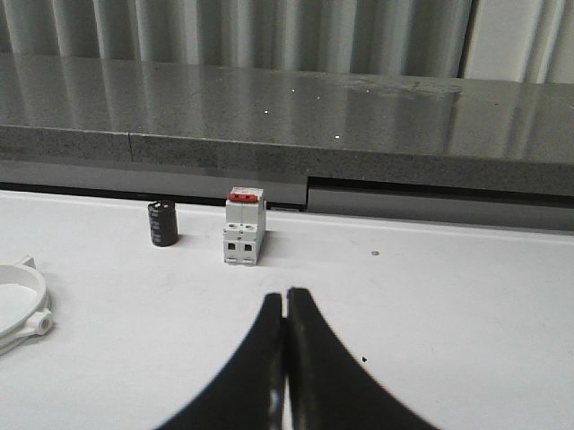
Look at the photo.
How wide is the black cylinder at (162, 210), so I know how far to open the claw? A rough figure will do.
roughly 3 cm
